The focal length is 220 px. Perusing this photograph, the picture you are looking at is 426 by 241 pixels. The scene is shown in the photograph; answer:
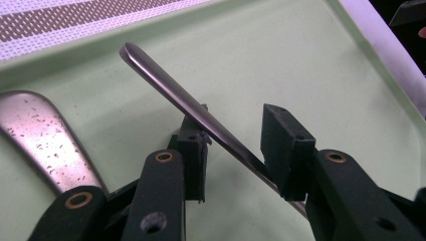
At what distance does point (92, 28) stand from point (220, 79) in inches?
2.86

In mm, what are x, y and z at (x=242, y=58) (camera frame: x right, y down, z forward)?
(21, -43, 152)

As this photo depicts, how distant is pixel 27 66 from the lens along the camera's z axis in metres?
0.076

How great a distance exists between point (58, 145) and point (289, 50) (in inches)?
7.04

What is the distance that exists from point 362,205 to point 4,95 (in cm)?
11.2

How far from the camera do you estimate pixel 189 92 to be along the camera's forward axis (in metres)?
0.119

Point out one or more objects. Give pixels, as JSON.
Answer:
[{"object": "slim steel fork handle", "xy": [165, 92]}]

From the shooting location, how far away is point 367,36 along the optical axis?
32.6 cm

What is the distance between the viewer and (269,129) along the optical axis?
0.293 ft

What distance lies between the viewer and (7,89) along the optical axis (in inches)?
2.97

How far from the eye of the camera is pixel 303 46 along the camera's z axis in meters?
0.206

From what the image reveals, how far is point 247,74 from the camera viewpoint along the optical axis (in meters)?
0.149

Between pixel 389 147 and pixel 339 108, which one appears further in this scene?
pixel 389 147

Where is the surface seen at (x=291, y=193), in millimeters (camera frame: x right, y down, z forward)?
(28, 26, 77)

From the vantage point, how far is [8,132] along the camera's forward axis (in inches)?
2.79

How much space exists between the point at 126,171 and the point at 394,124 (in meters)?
0.301

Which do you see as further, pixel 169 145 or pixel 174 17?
pixel 174 17

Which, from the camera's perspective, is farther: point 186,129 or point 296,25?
point 296,25
